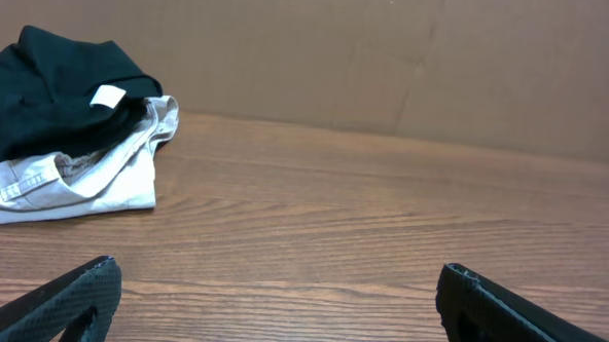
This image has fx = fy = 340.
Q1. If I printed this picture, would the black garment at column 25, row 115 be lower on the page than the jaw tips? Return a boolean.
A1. False.

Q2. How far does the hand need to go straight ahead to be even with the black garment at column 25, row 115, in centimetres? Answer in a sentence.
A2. The remaining forward travel before the fingers are even with the black garment at column 25, row 115 is 20.8 centimetres.

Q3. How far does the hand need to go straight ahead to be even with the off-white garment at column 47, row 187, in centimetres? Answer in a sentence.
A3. The remaining forward travel before the fingers are even with the off-white garment at column 47, row 187 is 18.0 centimetres.

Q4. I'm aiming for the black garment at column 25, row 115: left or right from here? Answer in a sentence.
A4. Measured against the claw, the black garment at column 25, row 115 lies left.

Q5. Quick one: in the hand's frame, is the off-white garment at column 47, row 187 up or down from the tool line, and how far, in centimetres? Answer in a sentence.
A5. The TCP, moving up or down in the gripper frame to center on the off-white garment at column 47, row 187, needs to go 8.0 centimetres down.

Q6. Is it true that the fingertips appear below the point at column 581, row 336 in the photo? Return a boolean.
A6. False.

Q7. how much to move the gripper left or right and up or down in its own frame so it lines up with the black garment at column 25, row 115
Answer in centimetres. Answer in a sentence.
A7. In gripper coordinates, pointing the fingers straight at the black garment at column 25, row 115 calls for a shift of 22.6 centimetres left and 2.3 centimetres down.

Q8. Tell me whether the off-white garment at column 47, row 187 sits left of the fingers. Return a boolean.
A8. true

